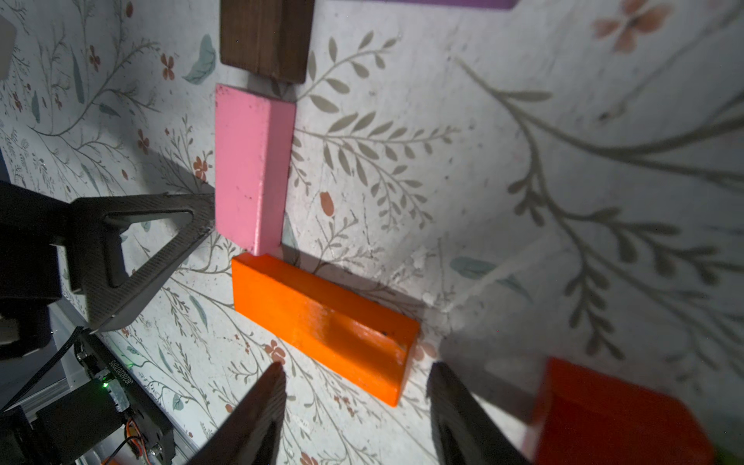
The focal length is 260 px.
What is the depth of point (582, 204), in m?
0.067
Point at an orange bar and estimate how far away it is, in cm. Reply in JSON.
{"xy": [360, 338], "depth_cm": 9.6}
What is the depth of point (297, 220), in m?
0.116
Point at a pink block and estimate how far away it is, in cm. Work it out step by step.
Pixel: (254, 121)
Opposite edges: (239, 246), (256, 95)
Span in pixels = sqrt((256 - 239)^2 + (246 - 95)^2) = 152 px
Real span ≈ 5.9 cm
Depth = focal length * real span / span in pixels = 260 * 5.9 / 152 = 10.1 cm
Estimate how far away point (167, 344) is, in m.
0.226
